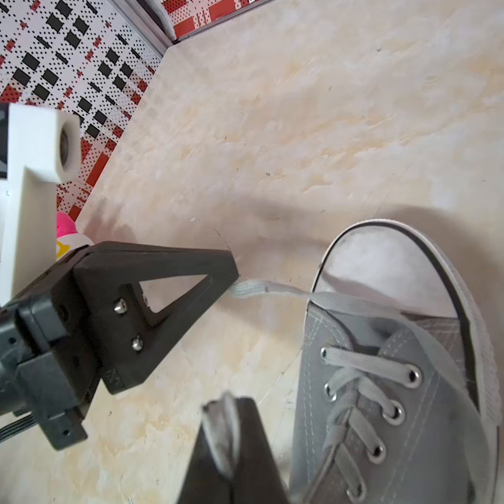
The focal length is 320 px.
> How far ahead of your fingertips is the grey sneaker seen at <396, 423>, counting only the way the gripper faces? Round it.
0.03 m
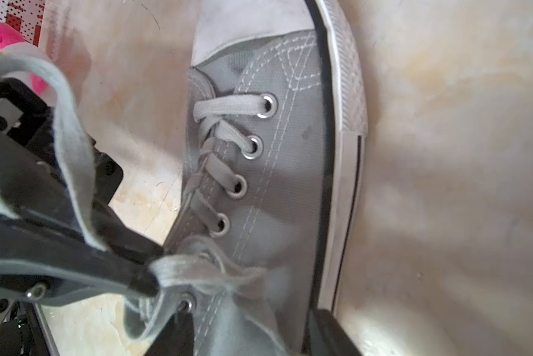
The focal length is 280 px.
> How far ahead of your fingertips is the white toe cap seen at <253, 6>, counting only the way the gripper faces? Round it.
0.07 m
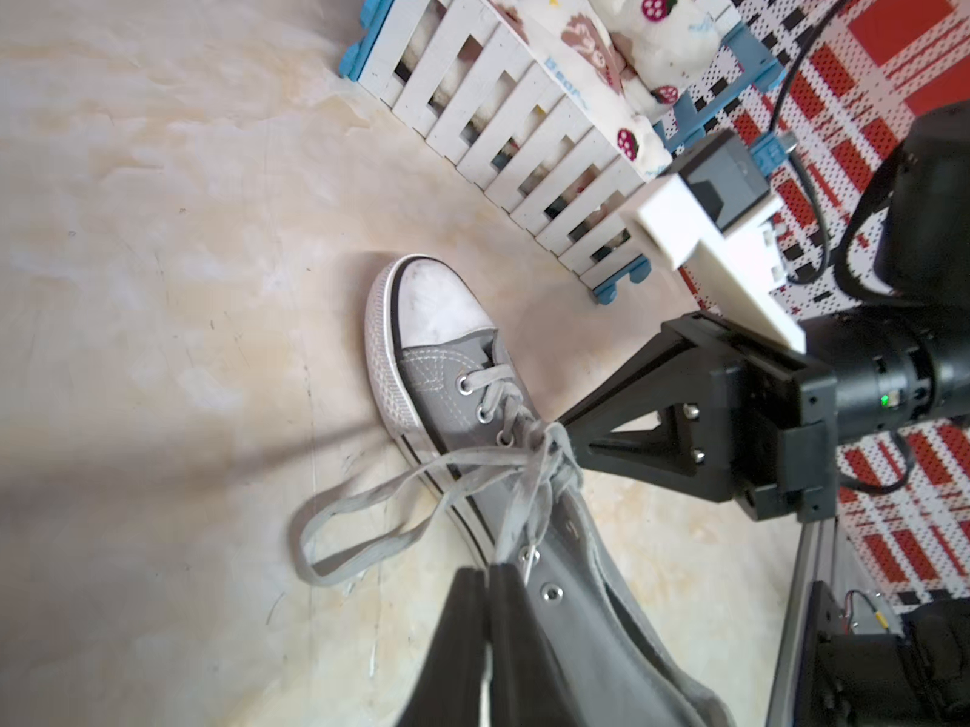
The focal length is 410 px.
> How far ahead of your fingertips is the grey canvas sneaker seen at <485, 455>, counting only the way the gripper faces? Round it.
0.08 m
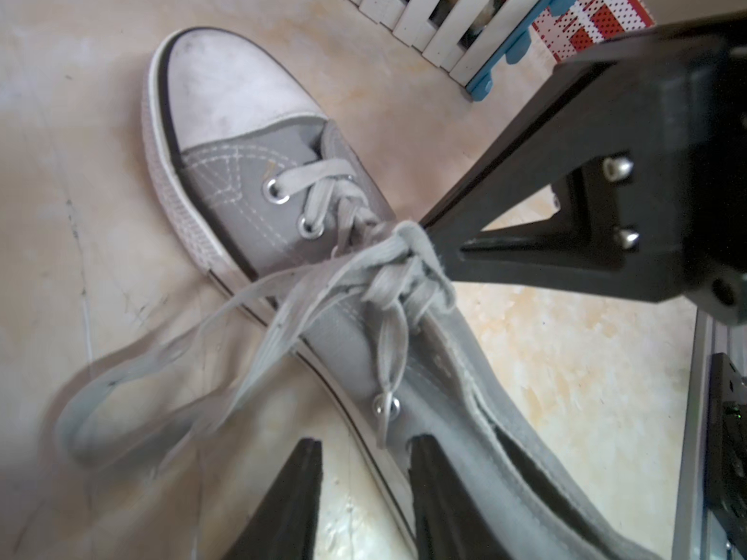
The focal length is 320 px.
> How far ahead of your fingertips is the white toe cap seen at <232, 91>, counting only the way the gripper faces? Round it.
0.07 m
